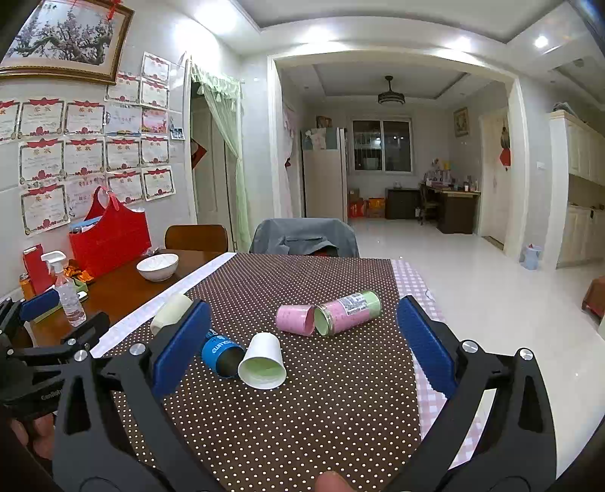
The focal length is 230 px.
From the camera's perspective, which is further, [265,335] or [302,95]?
[302,95]

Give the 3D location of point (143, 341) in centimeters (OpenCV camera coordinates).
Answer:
(-35.3, 23.7, 38.4)

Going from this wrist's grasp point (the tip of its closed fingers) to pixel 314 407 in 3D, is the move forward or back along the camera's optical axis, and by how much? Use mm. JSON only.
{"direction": "forward", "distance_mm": 140}

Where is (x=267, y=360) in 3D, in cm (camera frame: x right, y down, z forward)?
(-5.4, 19.1, 31.5)

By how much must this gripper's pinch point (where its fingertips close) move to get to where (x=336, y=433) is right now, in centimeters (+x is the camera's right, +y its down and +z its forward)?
(4.3, 22.6, 9.3)

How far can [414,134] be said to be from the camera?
14.170 ft

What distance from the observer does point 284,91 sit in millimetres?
2767

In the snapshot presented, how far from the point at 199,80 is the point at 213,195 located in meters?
1.283

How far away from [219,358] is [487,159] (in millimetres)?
4176

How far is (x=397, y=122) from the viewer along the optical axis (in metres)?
4.358

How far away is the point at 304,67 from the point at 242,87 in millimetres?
1082

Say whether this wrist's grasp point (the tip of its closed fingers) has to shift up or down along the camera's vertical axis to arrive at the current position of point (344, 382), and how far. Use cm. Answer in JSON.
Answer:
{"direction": "down", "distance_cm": 20.0}

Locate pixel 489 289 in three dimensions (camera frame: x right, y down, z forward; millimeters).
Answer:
(1747, 521, 1638)

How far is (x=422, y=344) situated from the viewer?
3.20 inches

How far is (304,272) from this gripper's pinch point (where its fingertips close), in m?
0.614

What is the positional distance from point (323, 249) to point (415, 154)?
4.482 m

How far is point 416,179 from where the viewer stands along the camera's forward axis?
4.585 m

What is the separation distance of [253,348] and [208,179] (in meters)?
2.409

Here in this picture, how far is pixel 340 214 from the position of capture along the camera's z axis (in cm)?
396.7

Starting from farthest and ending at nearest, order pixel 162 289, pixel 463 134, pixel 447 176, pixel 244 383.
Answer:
pixel 447 176 → pixel 463 134 → pixel 162 289 → pixel 244 383

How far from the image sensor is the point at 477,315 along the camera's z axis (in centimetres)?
135.0

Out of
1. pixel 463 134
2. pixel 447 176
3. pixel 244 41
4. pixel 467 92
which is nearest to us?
pixel 244 41

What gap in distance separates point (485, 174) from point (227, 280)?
3.971 metres

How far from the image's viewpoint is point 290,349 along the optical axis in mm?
401

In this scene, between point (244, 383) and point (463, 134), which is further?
point (463, 134)

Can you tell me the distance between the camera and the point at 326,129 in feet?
11.924

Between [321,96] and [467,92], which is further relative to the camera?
[321,96]
